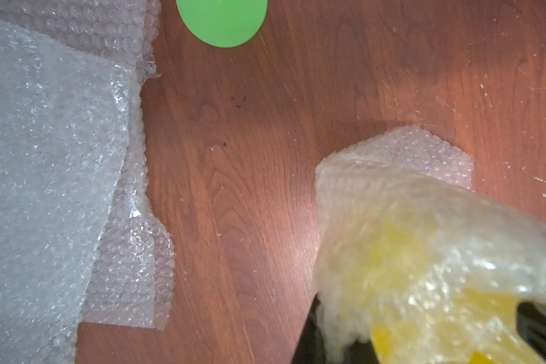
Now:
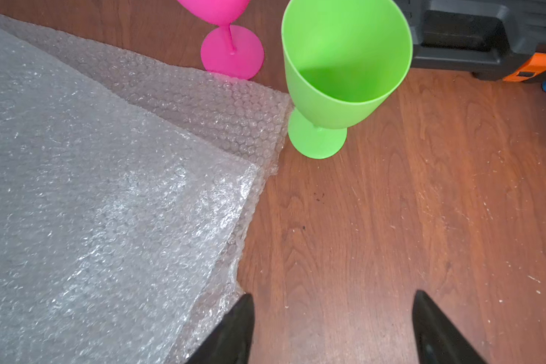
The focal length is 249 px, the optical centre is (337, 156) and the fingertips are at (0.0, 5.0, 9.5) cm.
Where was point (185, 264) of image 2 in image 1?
[78, 200]
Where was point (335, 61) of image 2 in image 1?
out of view
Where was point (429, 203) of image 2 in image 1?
[396, 94]
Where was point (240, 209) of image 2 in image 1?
[126, 130]
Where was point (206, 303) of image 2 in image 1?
[115, 239]
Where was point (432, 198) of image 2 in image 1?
[401, 86]
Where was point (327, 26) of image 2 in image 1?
out of view
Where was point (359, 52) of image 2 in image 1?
out of view
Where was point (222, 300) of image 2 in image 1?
[130, 235]
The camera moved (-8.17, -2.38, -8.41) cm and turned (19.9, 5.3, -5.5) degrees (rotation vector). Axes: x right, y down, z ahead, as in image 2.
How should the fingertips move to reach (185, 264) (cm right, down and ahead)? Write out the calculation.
Match in image 1: (78, 200)
Lens distortion: small
Without the rotation = (78, 200) rotated by (-19.9, -5.3, 5.5) degrees = (-22, 276)
Disparity in x = -22 − 185 = -207 px
Pixels from centre = -22 − 337 = -359 px
Depth = (focal length × move right − pixels from centre × move ahead) ÷ disparity = (249 × (-8.17) − (-359) × (-8.41)) ÷ (-207) = (-2034.33 − 3019.19) ÷ (-207) = -5053.52 ÷ (-207) = 24.4 cm
Right of the camera ≈ -14.8 cm
Down from the camera ≈ 9.9 cm
From the fingertips = (right, down, depth) − fingertips = (-14.8, 9.9, 24.4) − (0.0, 5.0, 9.5) = (-14.8, 4.9, 14.9) cm
Is that point where the fingertips would close? no
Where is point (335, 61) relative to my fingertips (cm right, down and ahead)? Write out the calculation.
Match in image 1: out of view, so can't triangulate
Estimated depth ≈ 22.3 cm
Right of the camera ≈ -0.1 cm
Down from the camera ≈ -7.9 cm
From the fingertips = (right, down, depth) − fingertips = (-0.1, -7.9, 22.3) − (0.0, 5.0, 9.5) = (-0.1, -12.9, 12.8) cm
Is that point where the fingertips would close? no
